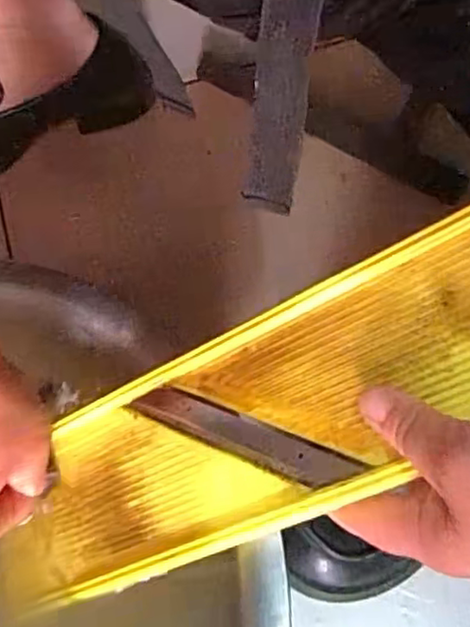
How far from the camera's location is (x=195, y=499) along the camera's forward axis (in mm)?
334

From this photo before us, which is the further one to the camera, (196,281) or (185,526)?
(196,281)

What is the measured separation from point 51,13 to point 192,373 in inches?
13.65

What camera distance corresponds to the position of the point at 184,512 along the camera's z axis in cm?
33.6

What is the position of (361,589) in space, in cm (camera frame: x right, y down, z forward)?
(8.1, 17.4, 41.3)

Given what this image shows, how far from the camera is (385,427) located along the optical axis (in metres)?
0.275

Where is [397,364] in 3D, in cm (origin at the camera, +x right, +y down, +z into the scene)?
(7.4, 2.3, 28.8)

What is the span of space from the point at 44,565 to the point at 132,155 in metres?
0.391

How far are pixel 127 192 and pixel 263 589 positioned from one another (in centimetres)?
41.9

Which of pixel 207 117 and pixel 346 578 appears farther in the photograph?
pixel 207 117

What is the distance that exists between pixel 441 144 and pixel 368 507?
14.17 inches

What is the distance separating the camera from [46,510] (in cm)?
38.8

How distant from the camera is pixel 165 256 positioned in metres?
0.642

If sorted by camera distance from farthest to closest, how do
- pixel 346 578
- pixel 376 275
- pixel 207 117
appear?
pixel 207 117, pixel 346 578, pixel 376 275

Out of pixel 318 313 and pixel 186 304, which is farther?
pixel 186 304

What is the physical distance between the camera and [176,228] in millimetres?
641

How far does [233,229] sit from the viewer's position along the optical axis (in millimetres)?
634

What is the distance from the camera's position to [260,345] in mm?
330

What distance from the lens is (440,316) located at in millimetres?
279

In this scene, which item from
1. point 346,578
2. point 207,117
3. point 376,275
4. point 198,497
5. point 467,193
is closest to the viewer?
point 376,275

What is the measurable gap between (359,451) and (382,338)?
52mm

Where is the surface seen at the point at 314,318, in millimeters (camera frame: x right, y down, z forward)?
(40, 2, 315)

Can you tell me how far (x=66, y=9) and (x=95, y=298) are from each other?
0.269 metres
